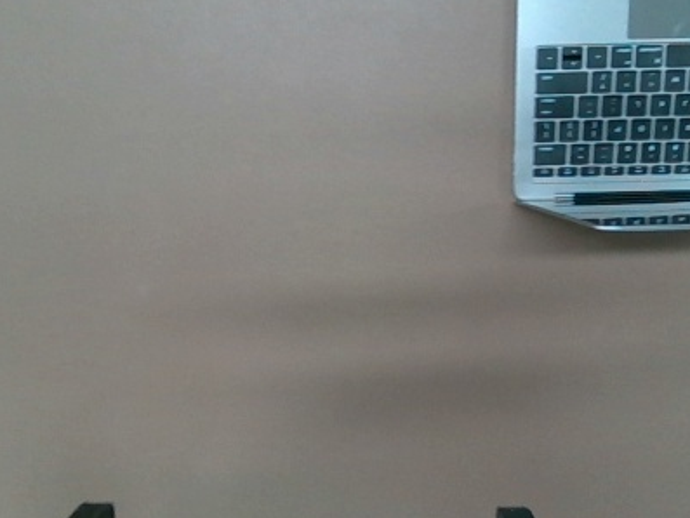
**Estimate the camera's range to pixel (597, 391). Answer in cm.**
58.3 cm

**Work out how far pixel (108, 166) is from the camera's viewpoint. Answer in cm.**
54.6 cm

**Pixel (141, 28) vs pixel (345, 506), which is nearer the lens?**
pixel (141, 28)

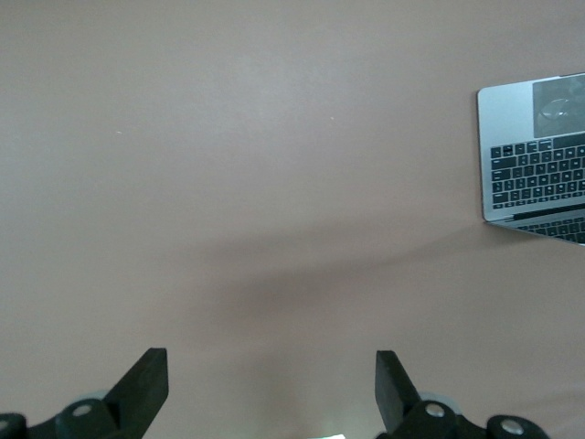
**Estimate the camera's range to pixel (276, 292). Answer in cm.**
59.5 cm

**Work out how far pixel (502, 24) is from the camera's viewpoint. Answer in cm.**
52.2 cm

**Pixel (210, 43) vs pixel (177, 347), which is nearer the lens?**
pixel (210, 43)

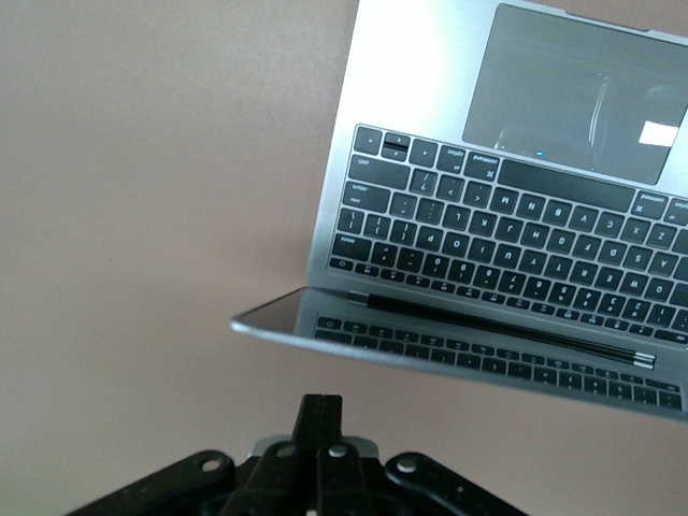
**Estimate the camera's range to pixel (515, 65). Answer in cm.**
26.2 cm

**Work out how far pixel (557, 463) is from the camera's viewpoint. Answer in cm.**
34.2 cm

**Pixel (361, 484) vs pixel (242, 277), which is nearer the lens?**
pixel (361, 484)

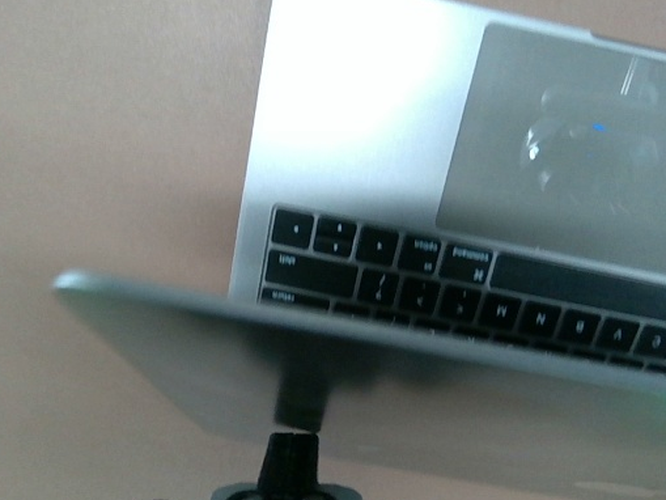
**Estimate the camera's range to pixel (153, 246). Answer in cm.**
23.1 cm

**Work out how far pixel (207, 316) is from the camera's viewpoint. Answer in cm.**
11.4 cm

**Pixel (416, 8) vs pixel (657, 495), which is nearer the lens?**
pixel (416, 8)

